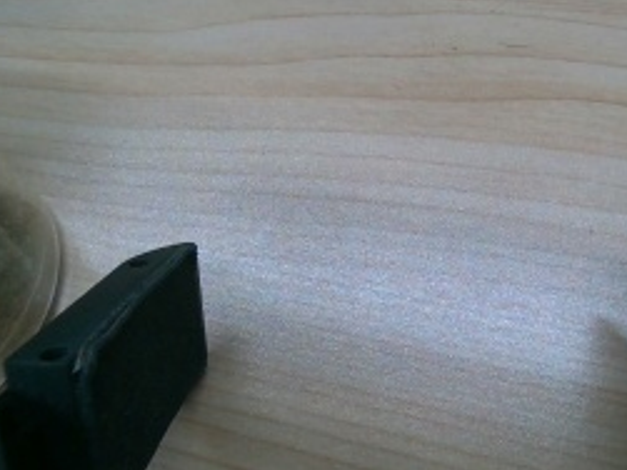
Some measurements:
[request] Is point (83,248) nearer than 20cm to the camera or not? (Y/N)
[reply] Y
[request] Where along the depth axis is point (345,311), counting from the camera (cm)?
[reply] about 11cm
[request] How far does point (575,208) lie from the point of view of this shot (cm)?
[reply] about 11cm
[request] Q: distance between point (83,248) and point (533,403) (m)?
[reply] about 0.10m
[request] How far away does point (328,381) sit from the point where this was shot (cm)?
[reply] about 10cm
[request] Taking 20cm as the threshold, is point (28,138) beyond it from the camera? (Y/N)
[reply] N
